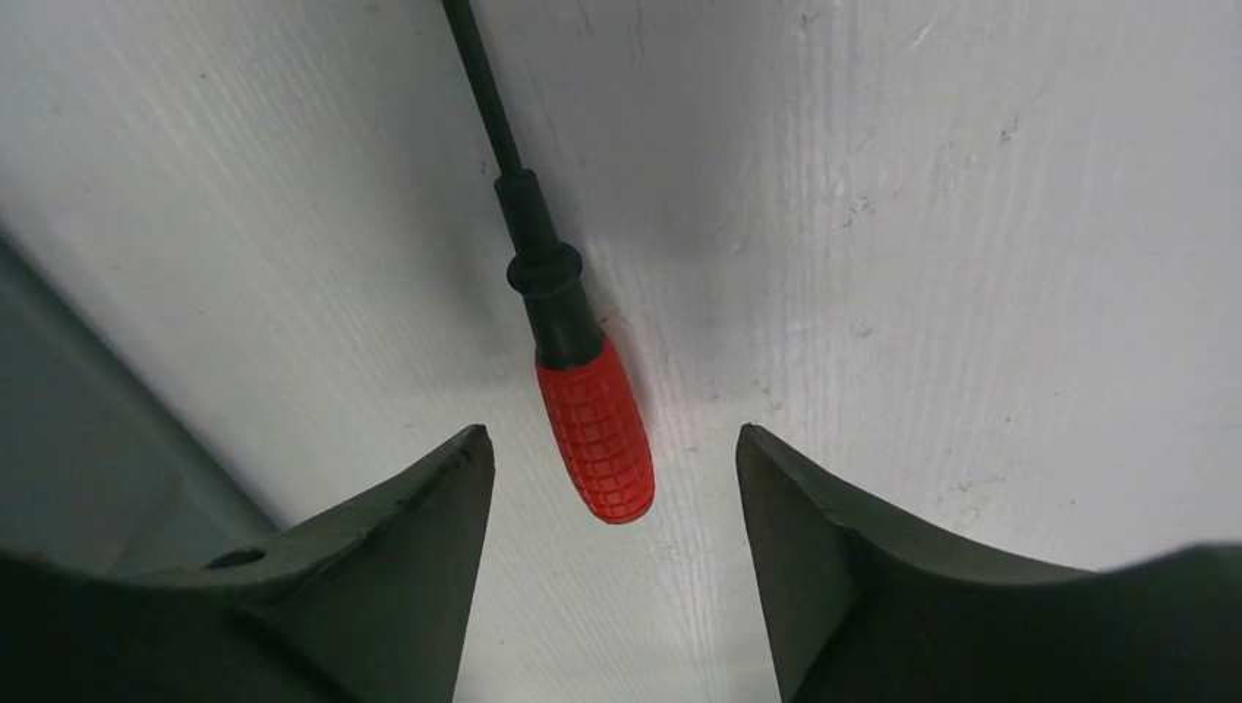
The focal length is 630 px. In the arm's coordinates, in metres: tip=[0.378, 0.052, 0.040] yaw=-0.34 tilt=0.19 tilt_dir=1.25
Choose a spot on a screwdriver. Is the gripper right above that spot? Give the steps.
Screwdriver: at (590, 428)
Spot straight below the gripper: (616, 418)
Gap right in the picture ≈ -0.007 m
Gap up in the picture ≈ -0.001 m
Picture right, in the arm's axes = (cos(yaw), sin(yaw)) = (cos(-0.34), sin(-0.34)) = (0.943, -0.333)
Picture up, in the arm's axes = (-sin(yaw), cos(yaw)) = (0.333, 0.943)
Move = gap right · picture right + gap up · picture up = -0.007 · (0.943, -0.333) + (-0.001) · (0.333, 0.943) = (-0.007, 0.001) m
Target = tip + move = (0.378, 0.052) + (-0.007, 0.001) = (0.371, 0.053) m
Distance to move = √((-0.007)² + 0.001²) = 0.007 m
Lined up (within 0.02 m)? 0.007 < 0.02, so yes
